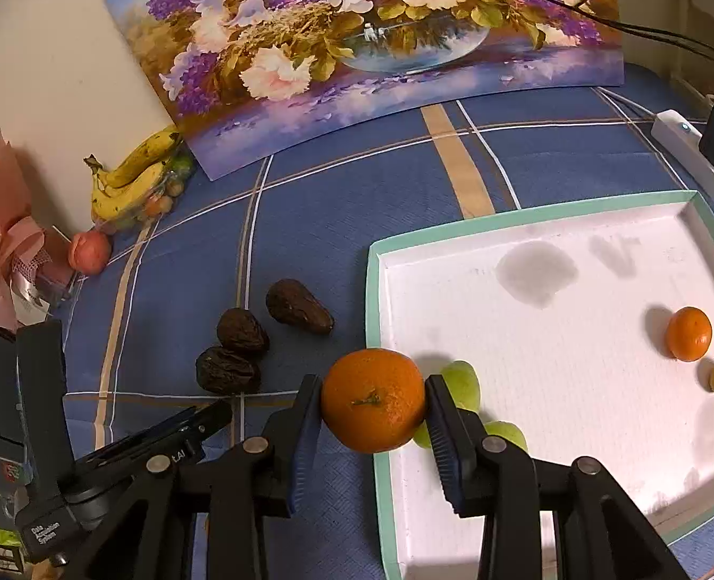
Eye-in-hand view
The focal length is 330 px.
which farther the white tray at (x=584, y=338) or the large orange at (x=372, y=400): white tray
